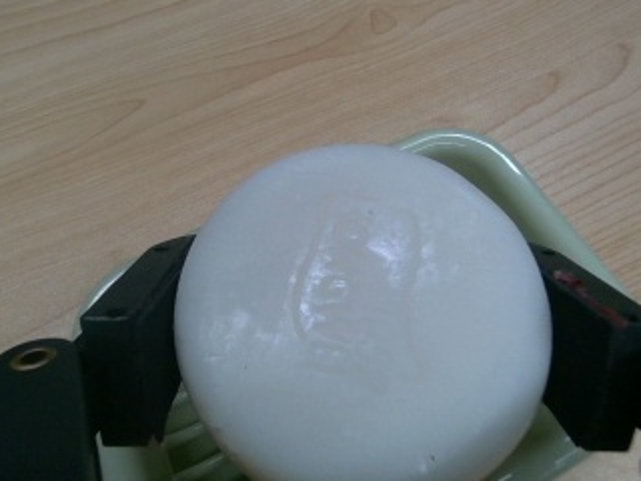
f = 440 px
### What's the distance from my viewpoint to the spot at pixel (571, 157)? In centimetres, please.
~15.7 centimetres

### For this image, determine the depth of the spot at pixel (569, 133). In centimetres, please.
~16.2 centimetres

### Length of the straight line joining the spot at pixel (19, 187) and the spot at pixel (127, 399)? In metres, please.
~0.124 metres

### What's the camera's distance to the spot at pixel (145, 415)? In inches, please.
~2.7 inches

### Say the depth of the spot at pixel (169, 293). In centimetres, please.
~7.6 centimetres

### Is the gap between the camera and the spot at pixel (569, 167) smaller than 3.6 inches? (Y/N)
N

